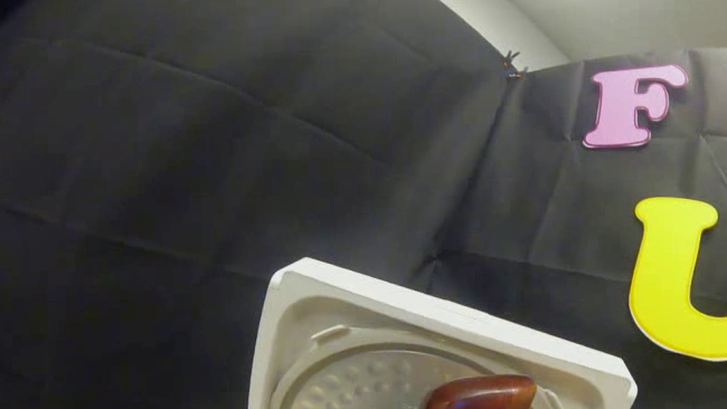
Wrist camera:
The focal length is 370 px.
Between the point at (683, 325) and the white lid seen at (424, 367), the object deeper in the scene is the point at (683, 325).
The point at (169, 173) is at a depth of 698 mm.
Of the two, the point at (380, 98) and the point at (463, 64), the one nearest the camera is the point at (380, 98).
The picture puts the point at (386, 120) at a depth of 918 mm.
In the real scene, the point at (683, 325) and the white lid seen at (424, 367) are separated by 495 mm, point to point.
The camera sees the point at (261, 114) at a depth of 789 mm.
